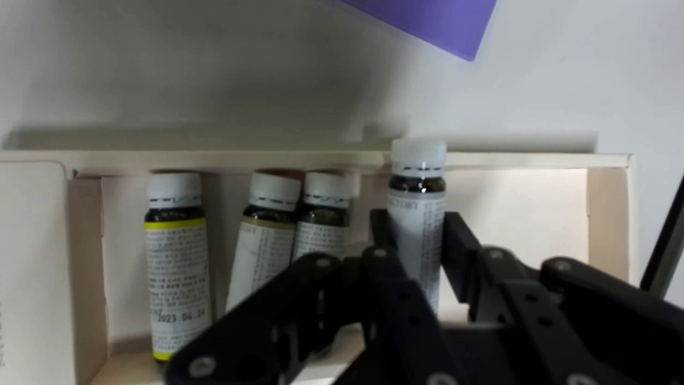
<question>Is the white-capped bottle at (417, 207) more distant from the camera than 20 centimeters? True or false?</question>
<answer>false</answer>
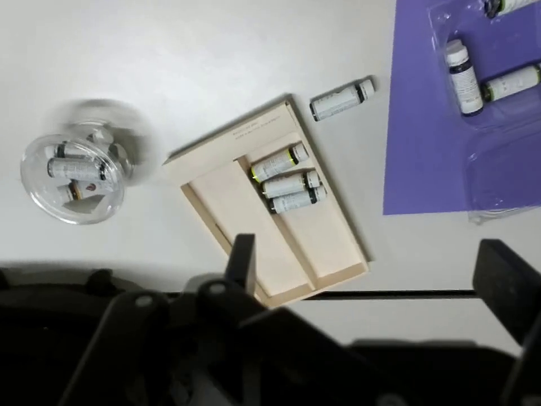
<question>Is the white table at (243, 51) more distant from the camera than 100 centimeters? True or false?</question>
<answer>false</answer>
